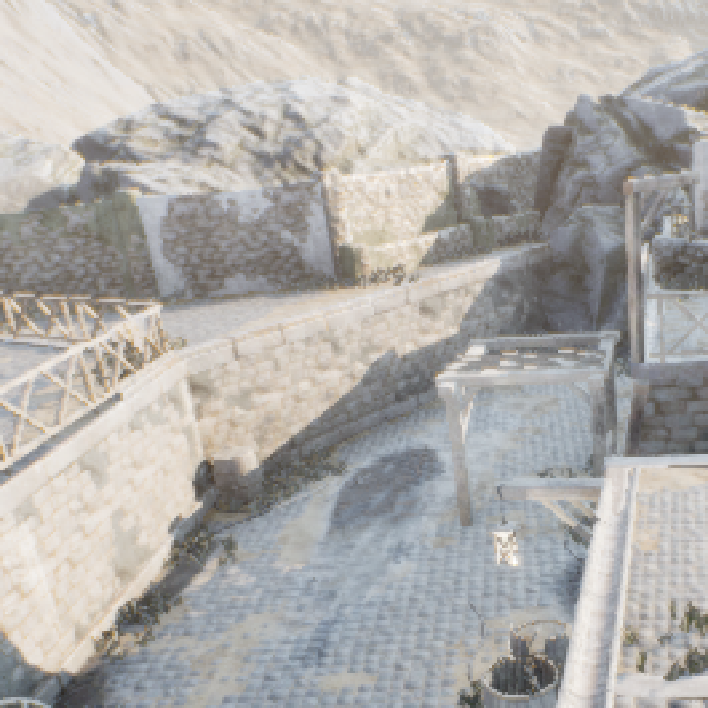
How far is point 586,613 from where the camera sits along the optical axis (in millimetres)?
6940

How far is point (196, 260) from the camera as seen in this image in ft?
93.1

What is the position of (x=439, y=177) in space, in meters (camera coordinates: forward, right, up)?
(30.69, 3.15, 5.80)

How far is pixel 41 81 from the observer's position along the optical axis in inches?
2868

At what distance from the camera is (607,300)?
27512mm

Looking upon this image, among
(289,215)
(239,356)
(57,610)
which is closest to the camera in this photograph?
(57,610)

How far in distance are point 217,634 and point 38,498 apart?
3.45m

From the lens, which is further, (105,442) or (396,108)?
(396,108)

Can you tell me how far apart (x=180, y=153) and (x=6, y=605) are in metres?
24.9

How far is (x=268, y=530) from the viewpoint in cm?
1826

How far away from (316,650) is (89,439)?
5.36 metres

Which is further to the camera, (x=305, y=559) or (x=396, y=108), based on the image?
(x=396, y=108)

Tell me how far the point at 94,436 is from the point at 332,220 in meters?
13.3

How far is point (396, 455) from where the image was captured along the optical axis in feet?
70.6

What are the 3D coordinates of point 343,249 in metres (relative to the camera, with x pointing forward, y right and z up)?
(26.84, -0.10, 2.89)

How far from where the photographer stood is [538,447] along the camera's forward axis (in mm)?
20481

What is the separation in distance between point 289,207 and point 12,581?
16.6 m

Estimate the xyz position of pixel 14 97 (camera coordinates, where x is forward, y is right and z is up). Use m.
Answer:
(66.20, -21.56, 16.09)

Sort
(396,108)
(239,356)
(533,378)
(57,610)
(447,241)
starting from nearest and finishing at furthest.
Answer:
1. (57,610)
2. (533,378)
3. (239,356)
4. (447,241)
5. (396,108)

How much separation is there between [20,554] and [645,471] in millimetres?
9093

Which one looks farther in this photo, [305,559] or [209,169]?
[209,169]

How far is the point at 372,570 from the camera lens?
15.6 m

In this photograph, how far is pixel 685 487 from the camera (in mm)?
9301
